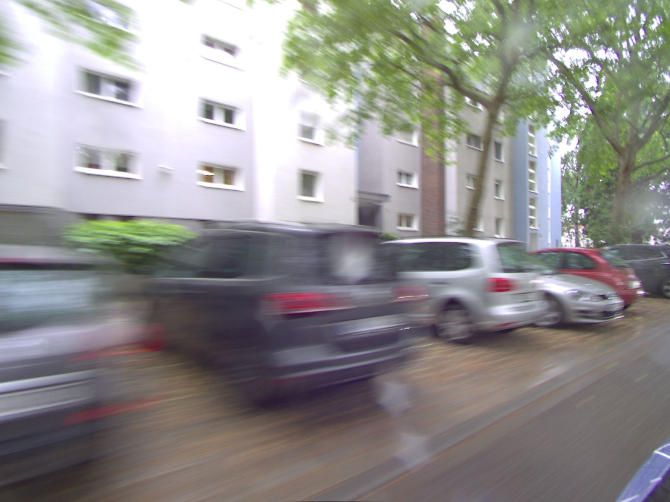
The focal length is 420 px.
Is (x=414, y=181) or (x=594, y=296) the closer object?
(x=594, y=296)

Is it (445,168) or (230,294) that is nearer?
(230,294)

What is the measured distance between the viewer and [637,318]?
885cm

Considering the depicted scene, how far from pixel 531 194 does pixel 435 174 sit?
9386 millimetres

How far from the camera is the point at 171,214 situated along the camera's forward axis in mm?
17144

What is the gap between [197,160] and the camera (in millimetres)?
17846

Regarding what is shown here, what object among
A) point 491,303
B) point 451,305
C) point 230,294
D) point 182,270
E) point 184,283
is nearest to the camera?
point 230,294

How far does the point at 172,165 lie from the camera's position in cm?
1718

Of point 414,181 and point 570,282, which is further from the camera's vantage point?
point 414,181

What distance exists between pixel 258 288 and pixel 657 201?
5187 cm

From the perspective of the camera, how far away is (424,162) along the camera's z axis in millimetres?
27890

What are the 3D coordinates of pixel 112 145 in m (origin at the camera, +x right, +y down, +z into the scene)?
(-8.47, -3.85, 15.73)

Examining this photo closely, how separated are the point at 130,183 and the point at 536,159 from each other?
96.6 feet

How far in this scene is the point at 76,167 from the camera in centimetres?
1493

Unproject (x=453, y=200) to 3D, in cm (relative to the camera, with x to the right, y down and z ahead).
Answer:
(771, -318, 2717)

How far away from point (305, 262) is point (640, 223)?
54579 millimetres

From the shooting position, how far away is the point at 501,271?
606 cm

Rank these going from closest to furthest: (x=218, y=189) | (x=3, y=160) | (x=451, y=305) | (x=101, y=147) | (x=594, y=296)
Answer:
(x=451, y=305) < (x=594, y=296) < (x=3, y=160) < (x=101, y=147) < (x=218, y=189)

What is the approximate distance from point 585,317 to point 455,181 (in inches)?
812

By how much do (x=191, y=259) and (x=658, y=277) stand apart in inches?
551

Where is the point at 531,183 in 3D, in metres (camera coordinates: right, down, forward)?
(14.89, -4.91, 31.58)

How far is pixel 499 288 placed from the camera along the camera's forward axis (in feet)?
19.8

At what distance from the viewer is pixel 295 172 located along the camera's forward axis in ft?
63.8
